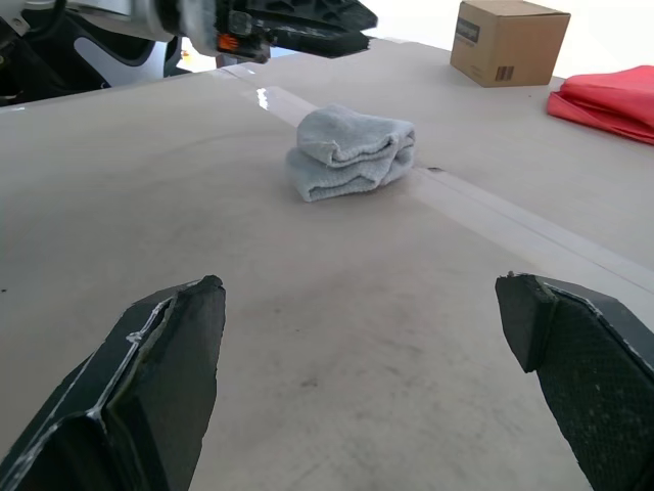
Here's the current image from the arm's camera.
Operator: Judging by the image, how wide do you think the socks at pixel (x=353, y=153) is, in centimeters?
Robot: About 11.5 centimeters across.
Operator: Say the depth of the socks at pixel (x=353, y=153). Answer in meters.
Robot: Somewhere near 0.315 meters.
